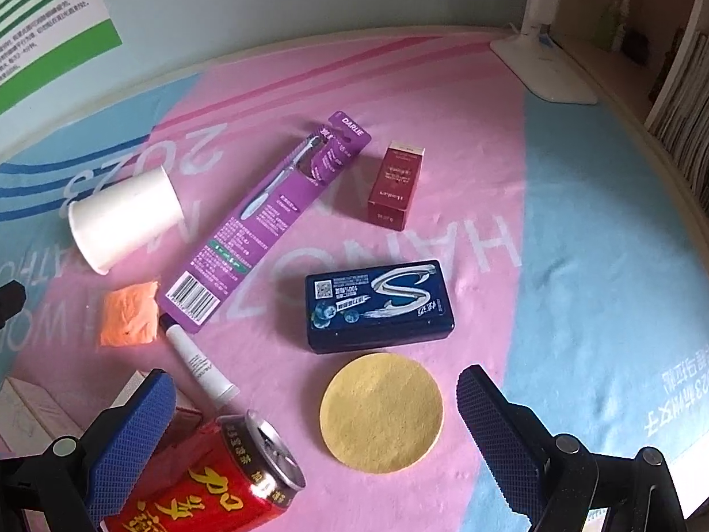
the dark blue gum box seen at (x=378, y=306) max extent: 3.6 in
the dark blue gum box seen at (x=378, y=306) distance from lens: 8.5 in
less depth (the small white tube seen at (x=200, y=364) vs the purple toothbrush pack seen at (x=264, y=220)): the small white tube
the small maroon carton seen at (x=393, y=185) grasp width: 1.1 in
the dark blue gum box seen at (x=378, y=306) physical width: 2.1 in
